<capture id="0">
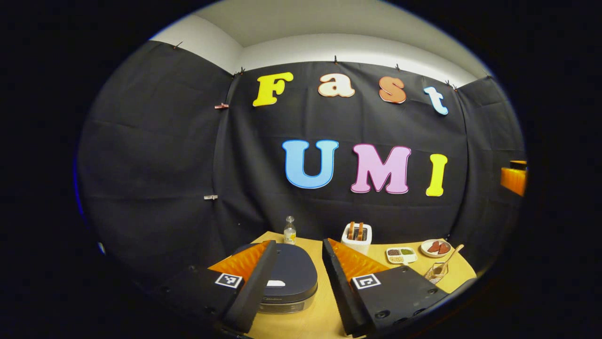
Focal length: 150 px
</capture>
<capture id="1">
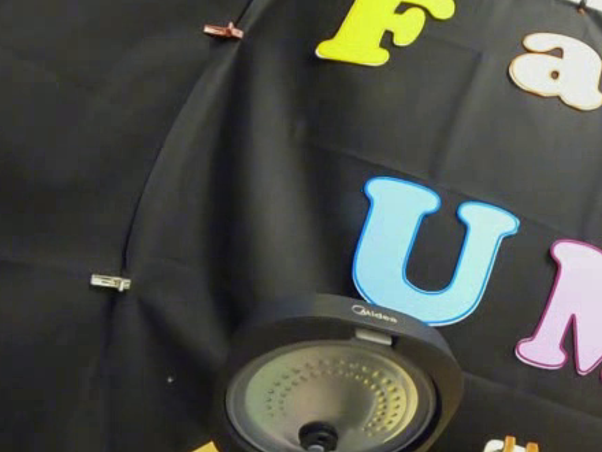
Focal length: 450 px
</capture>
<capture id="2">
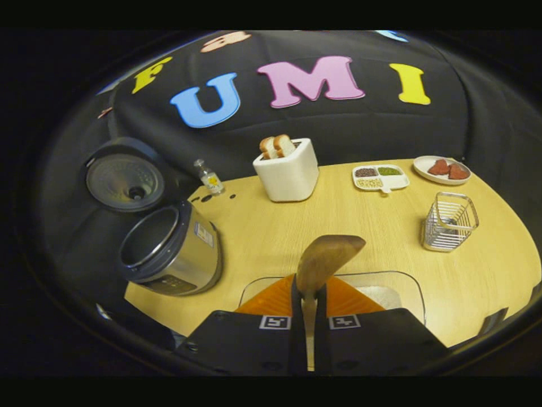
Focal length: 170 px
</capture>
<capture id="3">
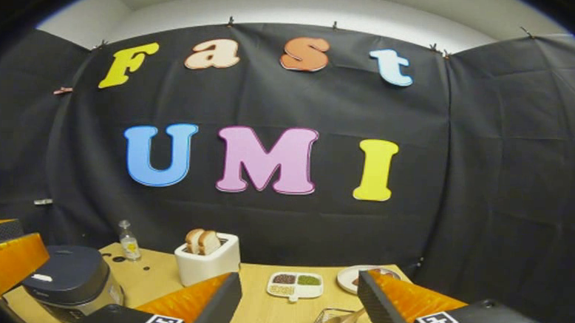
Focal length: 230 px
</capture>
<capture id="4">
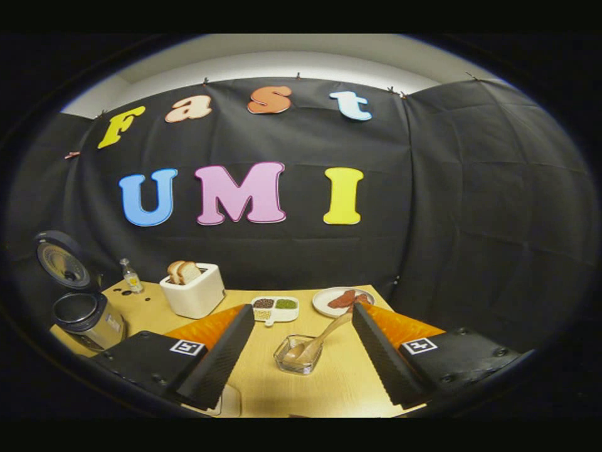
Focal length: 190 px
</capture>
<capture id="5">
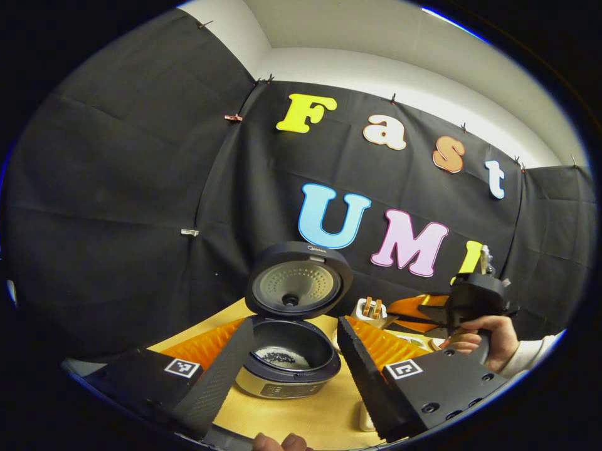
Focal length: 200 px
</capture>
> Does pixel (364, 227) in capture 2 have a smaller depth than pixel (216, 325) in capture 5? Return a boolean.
True
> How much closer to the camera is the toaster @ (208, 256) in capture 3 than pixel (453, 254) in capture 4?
14.5 cm.
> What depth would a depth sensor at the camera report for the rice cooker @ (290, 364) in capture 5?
~40.5 cm.
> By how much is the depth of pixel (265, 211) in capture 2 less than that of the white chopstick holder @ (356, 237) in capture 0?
8.0 cm.
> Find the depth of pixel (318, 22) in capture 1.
~109.8 cm.
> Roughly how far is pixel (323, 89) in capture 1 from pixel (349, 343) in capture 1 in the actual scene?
~85.3 cm.
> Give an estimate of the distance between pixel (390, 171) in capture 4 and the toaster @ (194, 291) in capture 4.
~87.6 cm.
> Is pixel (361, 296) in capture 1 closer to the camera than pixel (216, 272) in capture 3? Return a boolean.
False
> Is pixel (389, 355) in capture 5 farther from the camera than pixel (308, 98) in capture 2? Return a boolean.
False
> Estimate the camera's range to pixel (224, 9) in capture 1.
~108.7 cm.
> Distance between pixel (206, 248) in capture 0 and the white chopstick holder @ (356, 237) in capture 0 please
~97.1 cm.
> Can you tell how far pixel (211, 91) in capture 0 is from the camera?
~83.9 cm.
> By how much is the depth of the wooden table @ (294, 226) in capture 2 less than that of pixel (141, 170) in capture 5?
19.8 cm.
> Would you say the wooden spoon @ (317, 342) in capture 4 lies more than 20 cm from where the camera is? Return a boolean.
True
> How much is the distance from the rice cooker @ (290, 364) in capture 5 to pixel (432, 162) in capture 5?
~117.4 cm.
